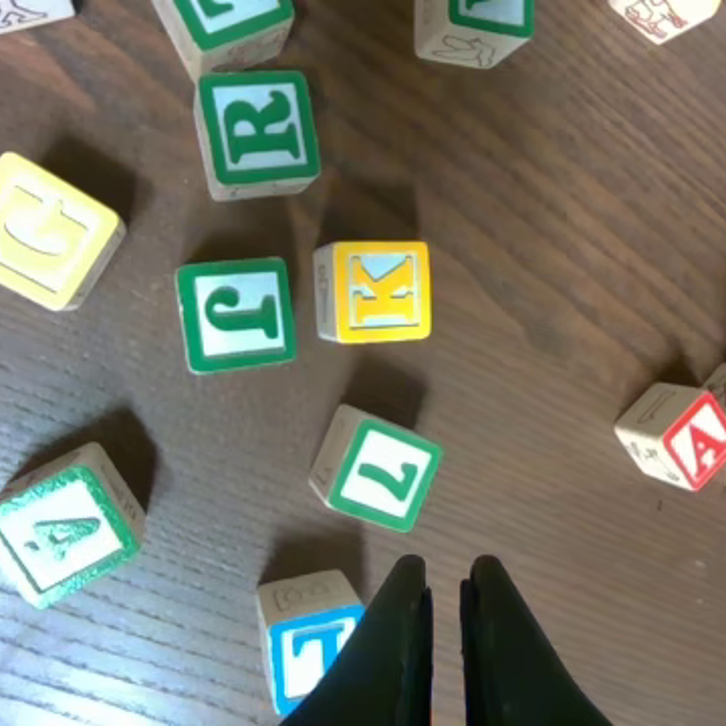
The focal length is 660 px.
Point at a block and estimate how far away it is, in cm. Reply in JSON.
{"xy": [37, 234], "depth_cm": 16.4}
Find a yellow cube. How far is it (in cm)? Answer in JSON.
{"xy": [372, 273], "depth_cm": 19.7}
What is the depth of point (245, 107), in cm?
18.1
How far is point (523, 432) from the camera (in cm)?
25.6
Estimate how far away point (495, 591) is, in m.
0.082
